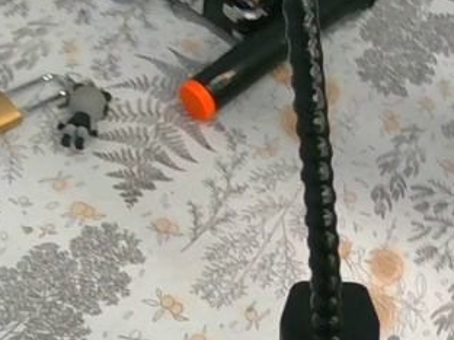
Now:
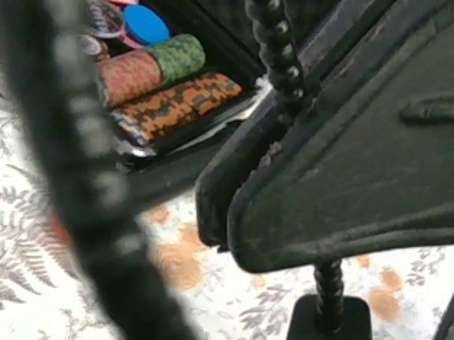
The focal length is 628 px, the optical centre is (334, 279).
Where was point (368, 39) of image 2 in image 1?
moved
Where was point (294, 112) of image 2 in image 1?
moved
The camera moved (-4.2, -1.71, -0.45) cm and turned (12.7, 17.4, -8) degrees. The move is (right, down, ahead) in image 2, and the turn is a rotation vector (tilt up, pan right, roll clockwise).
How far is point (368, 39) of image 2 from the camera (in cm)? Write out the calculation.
Match in image 1: it moved, so can't triangulate
Depth ≈ 9.7 cm
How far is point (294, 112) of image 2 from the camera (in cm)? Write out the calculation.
Match in image 1: it moved, so can't triangulate
Depth ≈ 9.8 cm
